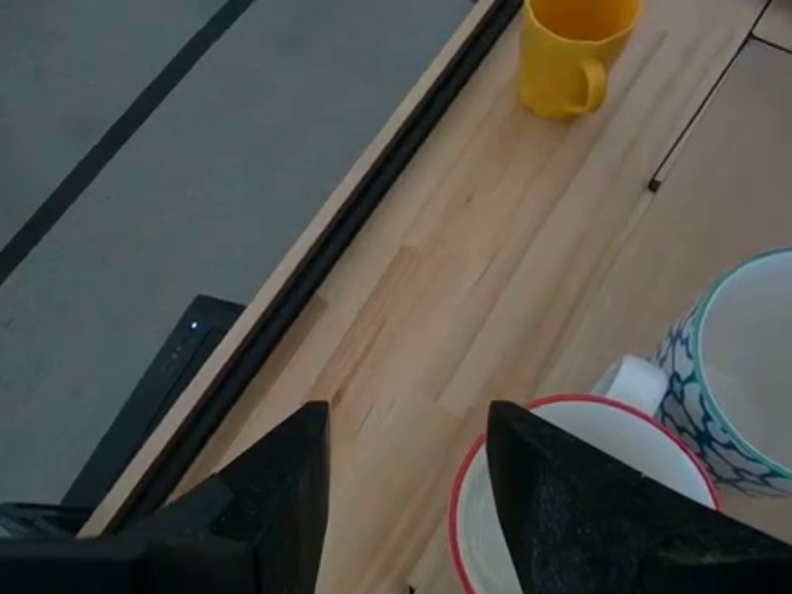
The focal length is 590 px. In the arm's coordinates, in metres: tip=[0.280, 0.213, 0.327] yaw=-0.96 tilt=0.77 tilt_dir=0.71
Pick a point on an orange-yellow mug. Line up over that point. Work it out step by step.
Orange-yellow mug: pixel (575, 44)
Where the gripper would land: (430, 550)
Error right in the image ≈ 0.123 m
Error up in the image ≈ 0.338 m
Image right, in the arm's axes = (cos(yaw), sin(yaw)) = (cos(-0.96), sin(-0.96)) = (0.574, -0.819)
Image up, in the arm's axes = (-sin(yaw), cos(yaw)) = (0.819, 0.574)
Move = error right × image right + error up × image up = 0.123 × (0.574, -0.819) + 0.338 × (0.819, 0.574) = (0.347, 0.093) m
Goal = tip + move = (0.280, 0.213) + (0.347, 0.093) = (0.627, 0.306) m
Length of the move = √(0.347² + 0.093²) = 0.359 m
Lined up before moving (within 0.02 m)? 0.359 ≥ 0.02, so no
